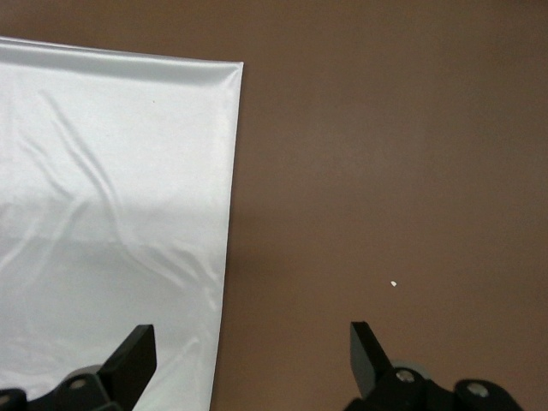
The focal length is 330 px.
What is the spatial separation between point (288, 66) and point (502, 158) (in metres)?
0.40

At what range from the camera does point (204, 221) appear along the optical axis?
586mm

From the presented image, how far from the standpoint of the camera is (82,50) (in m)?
0.56

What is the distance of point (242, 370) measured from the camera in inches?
24.09

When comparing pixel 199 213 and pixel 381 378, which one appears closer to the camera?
pixel 381 378

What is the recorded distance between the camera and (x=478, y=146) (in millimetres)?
567

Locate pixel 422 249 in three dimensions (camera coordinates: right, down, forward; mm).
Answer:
(260, 76, 585)

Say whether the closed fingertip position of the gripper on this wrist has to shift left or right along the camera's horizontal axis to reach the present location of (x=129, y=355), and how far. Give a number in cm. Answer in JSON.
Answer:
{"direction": "left", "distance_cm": 4.3}

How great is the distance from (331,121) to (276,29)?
0.589ft

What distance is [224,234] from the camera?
587mm

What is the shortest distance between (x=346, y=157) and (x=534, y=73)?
34.5 cm

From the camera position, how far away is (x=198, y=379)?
612mm

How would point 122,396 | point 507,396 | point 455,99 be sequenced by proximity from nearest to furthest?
point 507,396
point 122,396
point 455,99

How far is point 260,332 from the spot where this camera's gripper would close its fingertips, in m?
0.47

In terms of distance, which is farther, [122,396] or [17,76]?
[17,76]

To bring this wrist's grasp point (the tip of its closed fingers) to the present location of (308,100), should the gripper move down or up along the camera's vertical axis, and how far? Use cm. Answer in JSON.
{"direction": "up", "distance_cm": 24.2}

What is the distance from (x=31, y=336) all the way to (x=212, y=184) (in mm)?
445

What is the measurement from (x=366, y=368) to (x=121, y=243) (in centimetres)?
56.4

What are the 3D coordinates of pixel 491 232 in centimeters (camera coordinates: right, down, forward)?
(38.1, 4.5, 58.0)

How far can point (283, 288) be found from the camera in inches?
23.48

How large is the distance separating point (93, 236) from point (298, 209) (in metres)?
0.37

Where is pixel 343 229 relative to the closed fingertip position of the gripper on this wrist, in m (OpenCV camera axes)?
(0.130, -0.019, 0.421)

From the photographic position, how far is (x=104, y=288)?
1.966ft

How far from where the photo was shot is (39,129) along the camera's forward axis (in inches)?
22.67

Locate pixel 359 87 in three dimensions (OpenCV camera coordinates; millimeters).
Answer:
(142, -203, 562)

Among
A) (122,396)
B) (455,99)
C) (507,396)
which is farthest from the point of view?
(455,99)

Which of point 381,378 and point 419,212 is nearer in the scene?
point 381,378
